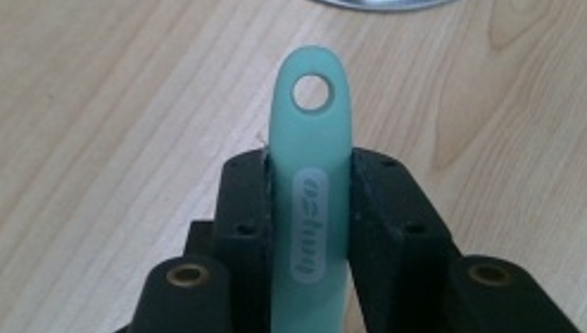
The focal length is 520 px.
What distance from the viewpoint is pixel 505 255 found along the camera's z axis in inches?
7.56

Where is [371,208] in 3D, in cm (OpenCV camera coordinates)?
(1.3, 0.7, 9.0)

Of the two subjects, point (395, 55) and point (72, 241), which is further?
point (395, 55)

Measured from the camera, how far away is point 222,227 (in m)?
0.080

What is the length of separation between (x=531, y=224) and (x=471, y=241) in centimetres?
2.3

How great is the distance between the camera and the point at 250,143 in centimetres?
19.8

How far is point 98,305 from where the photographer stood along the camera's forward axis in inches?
7.17

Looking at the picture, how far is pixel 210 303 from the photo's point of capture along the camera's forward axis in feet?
0.216

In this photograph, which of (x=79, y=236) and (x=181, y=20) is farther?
(x=181, y=20)

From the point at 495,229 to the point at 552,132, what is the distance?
0.147 feet

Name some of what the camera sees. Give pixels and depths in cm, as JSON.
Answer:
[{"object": "mint-green handle", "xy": [310, 224], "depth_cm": 11.1}]

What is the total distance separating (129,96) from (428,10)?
0.126 meters

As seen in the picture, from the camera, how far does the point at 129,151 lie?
19.5 centimetres

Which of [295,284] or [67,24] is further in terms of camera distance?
[67,24]

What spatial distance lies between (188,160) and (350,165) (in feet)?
0.325

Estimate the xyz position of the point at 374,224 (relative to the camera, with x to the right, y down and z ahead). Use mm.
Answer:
(13, 10, 88)

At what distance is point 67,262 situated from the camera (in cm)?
18.5

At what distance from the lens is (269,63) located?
0.205 metres
